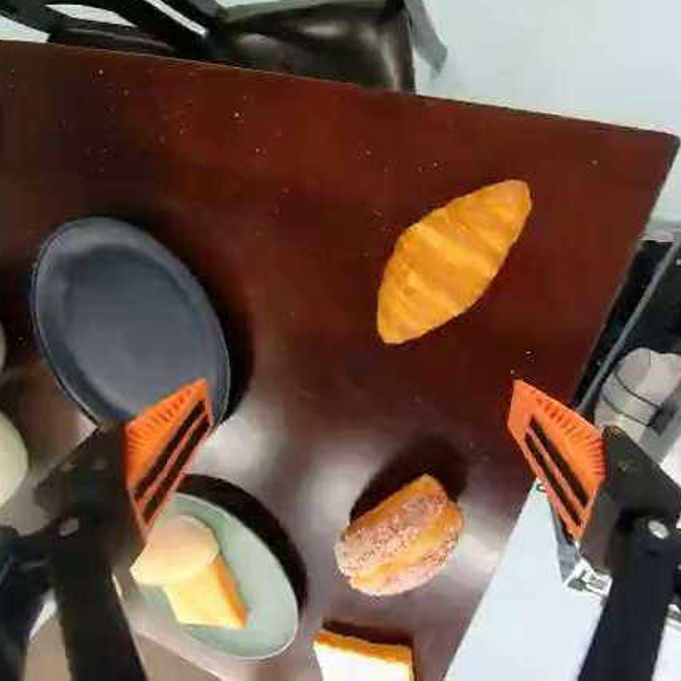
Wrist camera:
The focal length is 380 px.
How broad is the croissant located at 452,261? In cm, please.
6.5 cm
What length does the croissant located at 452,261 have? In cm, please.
12.1 cm
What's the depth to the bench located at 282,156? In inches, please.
11.8 in
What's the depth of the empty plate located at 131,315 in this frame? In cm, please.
39.0 cm
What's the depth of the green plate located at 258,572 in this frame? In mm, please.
442 mm
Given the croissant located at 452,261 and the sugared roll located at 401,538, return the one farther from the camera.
the sugared roll
